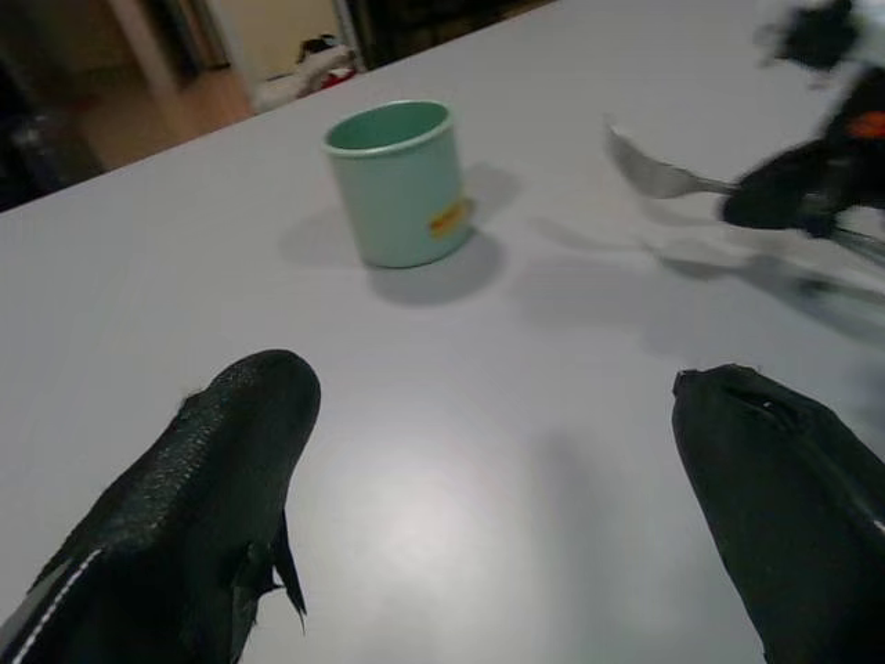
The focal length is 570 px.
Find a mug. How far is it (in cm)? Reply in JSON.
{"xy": [397, 179], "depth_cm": 30.6}
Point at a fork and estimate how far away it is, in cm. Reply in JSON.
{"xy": [656, 173], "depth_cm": 31.0}
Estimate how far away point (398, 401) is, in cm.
26.7
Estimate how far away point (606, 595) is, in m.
0.19
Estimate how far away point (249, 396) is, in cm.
7.9
